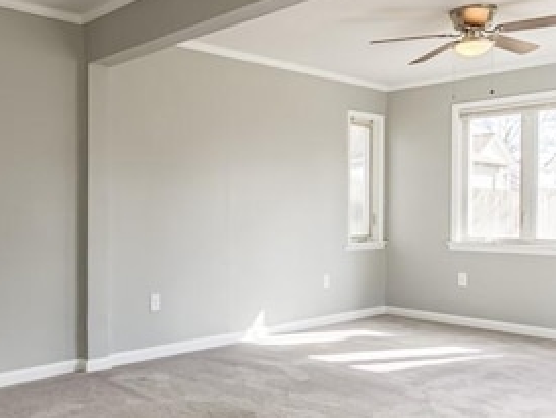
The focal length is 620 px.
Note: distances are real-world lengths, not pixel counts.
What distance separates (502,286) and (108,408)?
4.27 meters

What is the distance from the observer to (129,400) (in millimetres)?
3729

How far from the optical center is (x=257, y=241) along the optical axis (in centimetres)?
573

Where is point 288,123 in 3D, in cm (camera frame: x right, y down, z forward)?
(6, -81, 603)

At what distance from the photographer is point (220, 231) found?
17.6 feet

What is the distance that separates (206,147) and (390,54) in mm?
1810

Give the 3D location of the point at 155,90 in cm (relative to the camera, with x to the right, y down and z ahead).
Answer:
(-98, -94, 484)

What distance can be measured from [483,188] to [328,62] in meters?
2.08

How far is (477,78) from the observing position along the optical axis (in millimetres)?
6579

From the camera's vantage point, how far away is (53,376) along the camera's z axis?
163 inches

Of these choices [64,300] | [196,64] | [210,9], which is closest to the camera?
[210,9]

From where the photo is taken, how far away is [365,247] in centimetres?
698

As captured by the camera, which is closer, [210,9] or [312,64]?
[210,9]

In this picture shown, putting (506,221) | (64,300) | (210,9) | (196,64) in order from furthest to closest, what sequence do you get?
1. (506,221)
2. (196,64)
3. (64,300)
4. (210,9)

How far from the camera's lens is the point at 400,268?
23.5 feet

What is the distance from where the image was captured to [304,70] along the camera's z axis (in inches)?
243

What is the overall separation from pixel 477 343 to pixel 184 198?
9.38 ft

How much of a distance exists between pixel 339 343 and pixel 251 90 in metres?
2.36

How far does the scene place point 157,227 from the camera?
4.86 meters

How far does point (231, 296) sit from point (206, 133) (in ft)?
4.71

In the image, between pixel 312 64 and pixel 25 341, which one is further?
pixel 312 64

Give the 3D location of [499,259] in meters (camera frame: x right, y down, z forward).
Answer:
(2.09, 0.49, 6.47)

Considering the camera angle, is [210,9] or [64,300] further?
[64,300]
